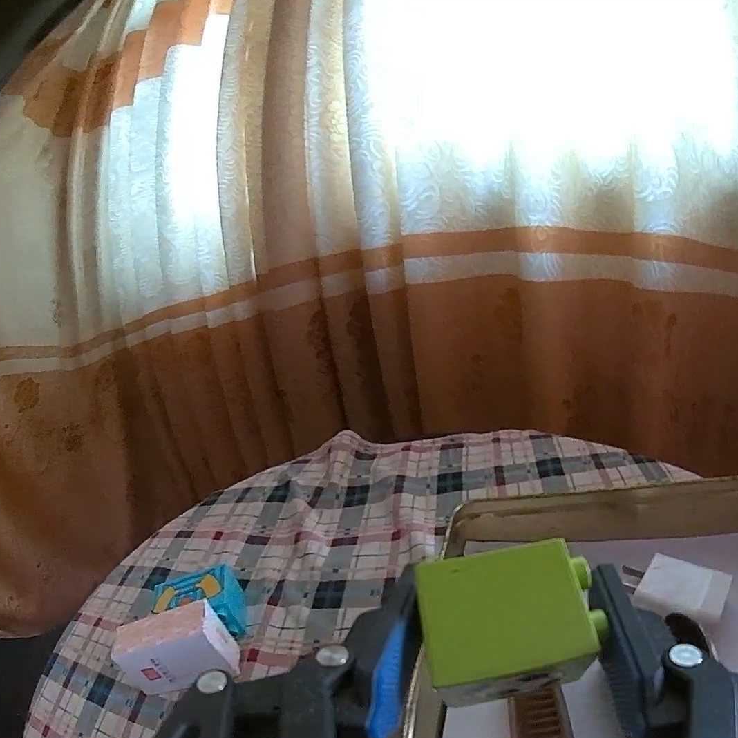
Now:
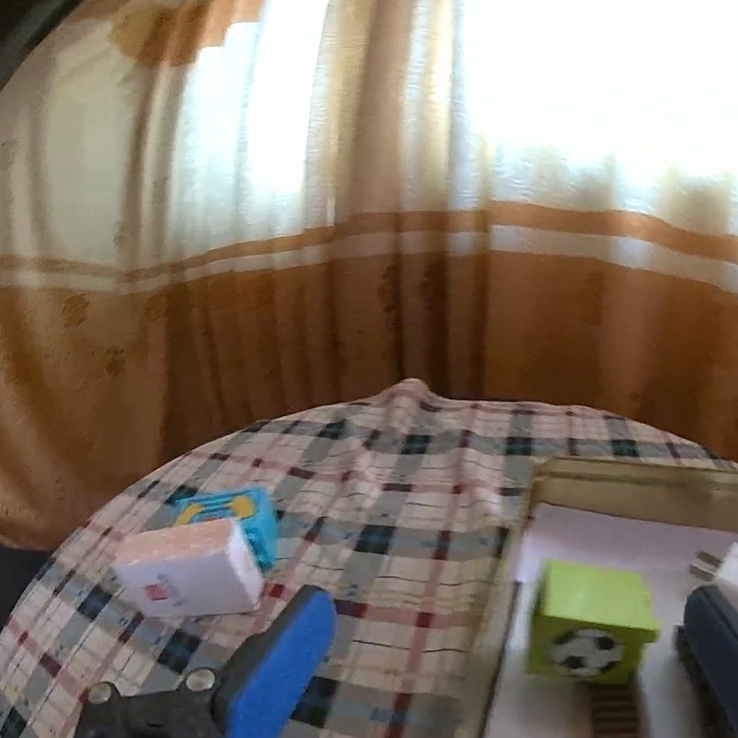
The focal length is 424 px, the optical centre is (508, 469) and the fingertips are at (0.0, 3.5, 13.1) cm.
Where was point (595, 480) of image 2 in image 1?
[514, 514]
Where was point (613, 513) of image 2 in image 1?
[537, 540]
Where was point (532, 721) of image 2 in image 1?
out of view
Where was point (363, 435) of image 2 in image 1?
[307, 495]
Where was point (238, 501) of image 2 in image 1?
[205, 581]
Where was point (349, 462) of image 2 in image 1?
[298, 523]
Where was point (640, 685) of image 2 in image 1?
[564, 699]
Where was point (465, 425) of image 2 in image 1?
[398, 469]
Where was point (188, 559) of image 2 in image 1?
[173, 642]
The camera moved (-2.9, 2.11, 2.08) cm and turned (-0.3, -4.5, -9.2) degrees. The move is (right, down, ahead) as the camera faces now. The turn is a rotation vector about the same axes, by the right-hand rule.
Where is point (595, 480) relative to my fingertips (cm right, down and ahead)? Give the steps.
Match in image 1: (514, 514)
Lens distortion: small
With the camera's turn undone = (514, 514) rotated by (0.3, 4.5, 9.2) degrees = (540, 515)
Disparity in x = 540 − 595 = -55 px
Pixels from centre = 540 − 508 = 32 px
Depth = (focal length × move right − pixels from centre × move ahead) / disparity = (424 × (-2.9) − 32 × 2.08) / (-55) = (-1229.6 − 66.56) / (-55) = -1296.16 / (-55) = 23.6 cm
Right of the camera = (x − centre x) × depth / focal length = (595 − 508) × 23.6 / 424 = 4.8 cm
Down from the camera = (y − centre y) × depth / focal length = (480 − 469) × 23.6 / 424 = 0.6 cm
From the fingertips = (right, down, depth) − fingertips = (4.8, 0.6, 23.6) − (0.0, 3.5, 13.1) = (4.8, -2.9, 10.5) cm
Between the fingers? no
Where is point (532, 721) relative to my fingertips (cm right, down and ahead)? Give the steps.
Match in image 1: out of view, so can't triangulate
Depth by eye ≈ 14.1 cm
Right of the camera ≈ 0.9 cm
Down from the camera ≈ 9.6 cm
From the fingertips = (right, down, depth) − fingertips = (0.9, 9.6, 14.1) − (0.0, 3.5, 13.1) = (0.9, 6.1, 1.0) cm
Between the fingers? no
